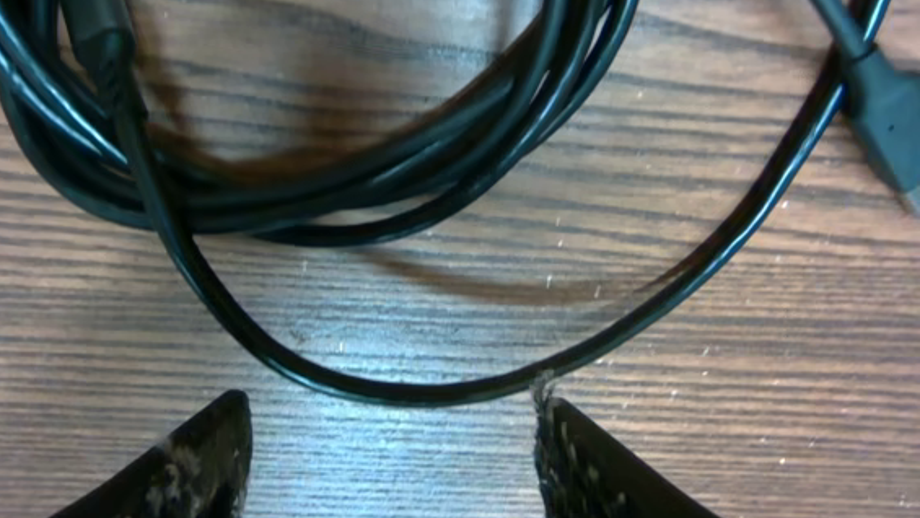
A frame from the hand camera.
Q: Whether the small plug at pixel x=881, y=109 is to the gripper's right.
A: Yes.
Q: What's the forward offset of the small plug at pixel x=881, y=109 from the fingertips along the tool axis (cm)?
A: About 4.3cm.
